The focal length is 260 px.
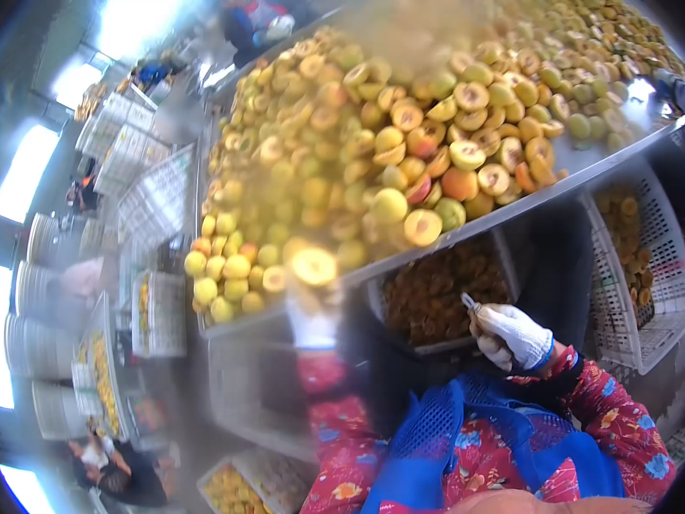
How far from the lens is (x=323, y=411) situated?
1.156 feet

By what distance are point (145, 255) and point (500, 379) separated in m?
2.16

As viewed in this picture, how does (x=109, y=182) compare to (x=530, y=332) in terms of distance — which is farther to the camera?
(x=109, y=182)

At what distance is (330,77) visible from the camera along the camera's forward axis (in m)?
0.49

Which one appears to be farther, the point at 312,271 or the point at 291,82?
the point at 291,82

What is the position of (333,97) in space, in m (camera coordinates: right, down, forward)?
(-0.019, -0.348, 0.499)

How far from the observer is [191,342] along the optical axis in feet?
4.48

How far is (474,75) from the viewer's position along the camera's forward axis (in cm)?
37.8

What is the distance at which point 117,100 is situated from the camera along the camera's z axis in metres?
1.31

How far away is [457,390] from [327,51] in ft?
2.78

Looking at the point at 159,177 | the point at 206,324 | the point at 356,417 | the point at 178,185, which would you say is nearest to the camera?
the point at 356,417

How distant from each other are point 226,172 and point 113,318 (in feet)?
5.70

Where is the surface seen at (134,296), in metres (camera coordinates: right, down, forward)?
(-1.409, 0.267, 1.360)

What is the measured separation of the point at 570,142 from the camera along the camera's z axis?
1.189 feet

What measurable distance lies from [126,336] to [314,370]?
1996 millimetres

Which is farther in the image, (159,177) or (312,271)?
(159,177)

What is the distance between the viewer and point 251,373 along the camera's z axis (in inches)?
36.09

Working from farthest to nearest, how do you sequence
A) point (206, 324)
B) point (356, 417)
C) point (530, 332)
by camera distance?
1. point (206, 324)
2. point (356, 417)
3. point (530, 332)

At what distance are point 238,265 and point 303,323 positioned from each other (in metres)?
0.30

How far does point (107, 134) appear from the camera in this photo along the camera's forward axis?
55.32 inches

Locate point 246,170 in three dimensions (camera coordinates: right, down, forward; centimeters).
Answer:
(-28.3, -25.4, 71.0)

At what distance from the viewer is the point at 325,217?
0.58 metres

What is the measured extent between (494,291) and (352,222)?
38.1 centimetres
